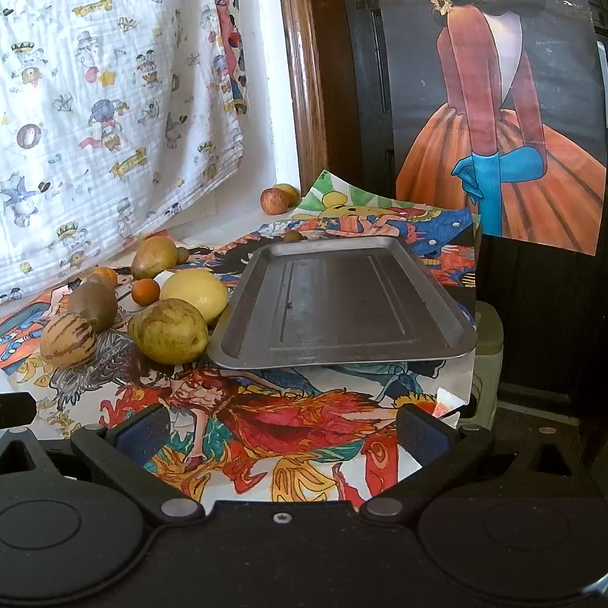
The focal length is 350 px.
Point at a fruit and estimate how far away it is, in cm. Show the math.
Position in the image: (170, 332)
Endpoints: (154, 304), (187, 362)
Size in the image = √((187 − 154)² + (362 − 304)²) = 67 px
Physical size ≈ 5.0 cm
Depth = focal length × physical size / size in the image = 350 × 5.0 / 67 = 26.1 cm
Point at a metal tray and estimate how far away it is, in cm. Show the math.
Position in the image: (337, 300)
Endpoints: (227, 307), (449, 295)
Size in the image = √((449 − 227)² + (307 − 295)²) = 222 px
Physical size ≈ 20.4 cm
Depth = focal length × physical size / size in the image = 350 × 20.4 / 222 = 32.2 cm
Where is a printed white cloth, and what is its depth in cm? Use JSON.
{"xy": [61, 127], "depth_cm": 35.1}
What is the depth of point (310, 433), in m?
0.192
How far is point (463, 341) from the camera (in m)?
0.235
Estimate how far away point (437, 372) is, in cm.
22.6
